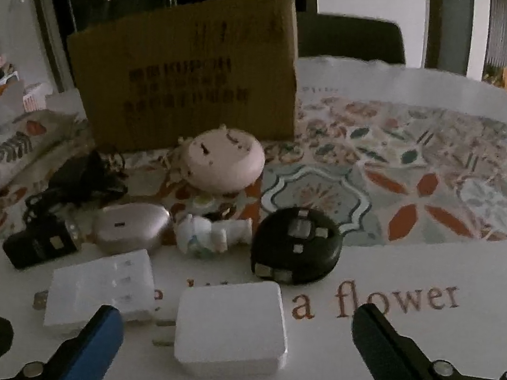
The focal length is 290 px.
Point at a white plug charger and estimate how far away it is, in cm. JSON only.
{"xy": [232, 333], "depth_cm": 13.2}
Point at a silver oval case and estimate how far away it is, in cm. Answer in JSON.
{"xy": [132, 227], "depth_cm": 18.6}
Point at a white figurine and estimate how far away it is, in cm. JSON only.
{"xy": [211, 232], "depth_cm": 18.2}
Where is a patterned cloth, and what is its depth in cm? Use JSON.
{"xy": [422, 182], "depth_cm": 23.2}
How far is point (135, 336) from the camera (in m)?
0.157
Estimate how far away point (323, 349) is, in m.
0.142
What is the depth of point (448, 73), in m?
0.538
